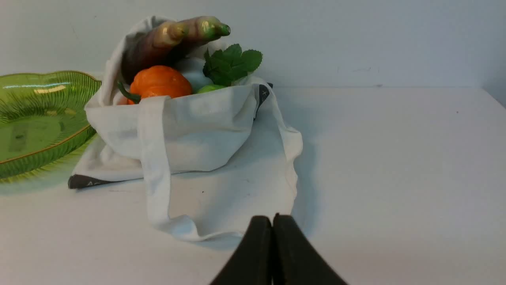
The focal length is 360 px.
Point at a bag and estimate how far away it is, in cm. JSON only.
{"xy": [211, 157], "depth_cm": 37.7}
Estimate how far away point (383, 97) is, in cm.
52.6
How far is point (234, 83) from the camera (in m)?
0.405
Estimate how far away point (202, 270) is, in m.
0.287
